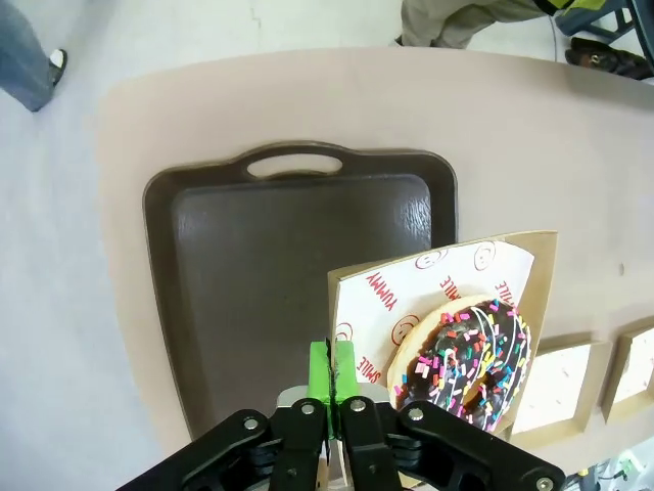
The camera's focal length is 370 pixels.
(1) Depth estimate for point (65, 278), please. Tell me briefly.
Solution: From the lens, point (65, 278) is about 124.1 centimetres away.
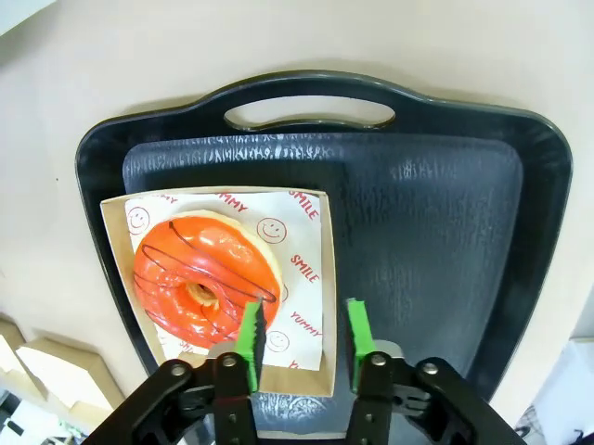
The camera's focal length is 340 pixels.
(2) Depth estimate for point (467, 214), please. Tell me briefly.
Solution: From the lens, point (467, 214) is about 18.2 centimetres away.
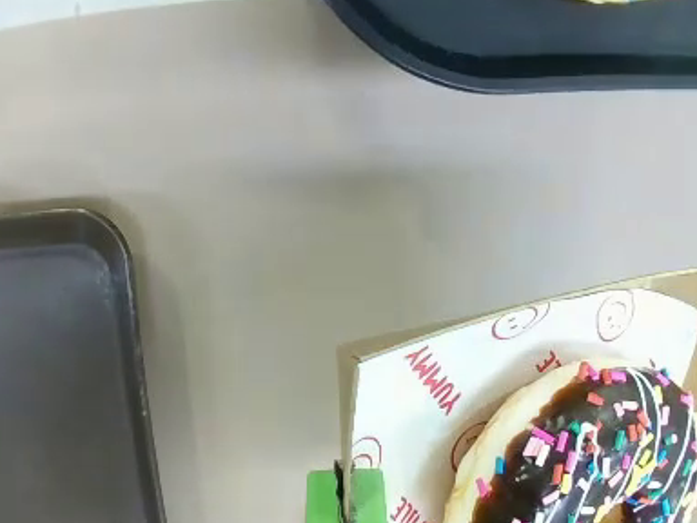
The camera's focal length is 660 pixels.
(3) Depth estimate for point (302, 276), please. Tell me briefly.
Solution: From the lens, point (302, 276) is about 34.9 centimetres away.
